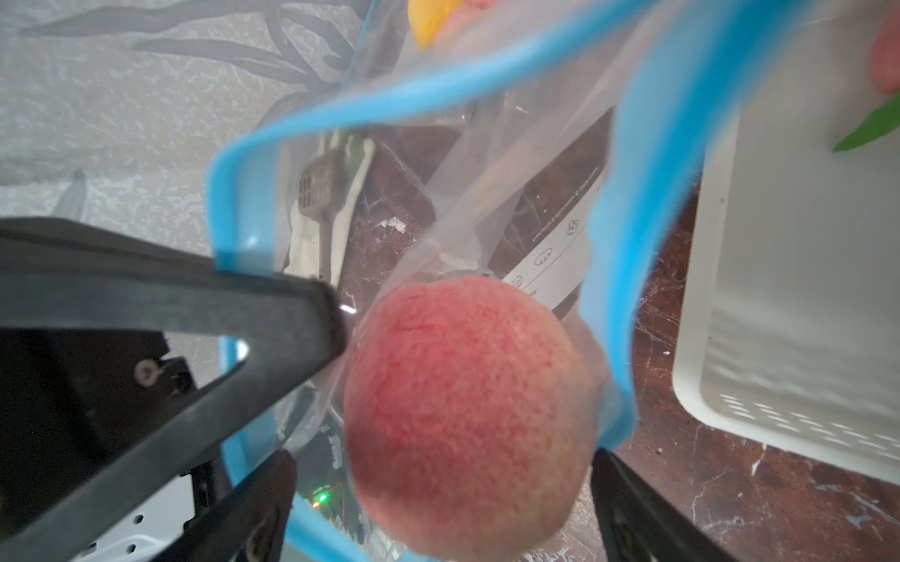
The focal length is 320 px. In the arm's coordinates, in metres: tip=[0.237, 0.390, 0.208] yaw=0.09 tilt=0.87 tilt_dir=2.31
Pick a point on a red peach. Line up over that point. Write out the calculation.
Red peach: pixel (468, 417)
Going straight down, the gripper lands at: (441, 463)
Gap right in the image ≈ 0.016 m
Gap up in the image ≈ 0.016 m
Image right, in the arm's axes = (cos(yaw), sin(yaw)) = (cos(0.09), sin(0.09)) = (0.996, 0.090)
Image up, in the arm's axes = (-sin(yaw), cos(yaw)) = (-0.090, 0.996)
Move = gap right · image right + gap up · image up = 0.016 · (0.996, 0.090) + 0.016 · (-0.090, 0.996) = (0.014, 0.017) m
New position = tip + move = (0.237, 0.390) + (0.014, 0.017) = (0.251, 0.407) m
Distance to move = √(0.014² + 0.017²) = 0.022 m
Already lined up (within 0.02 m)? 0.022 ≥ 0.02, so no
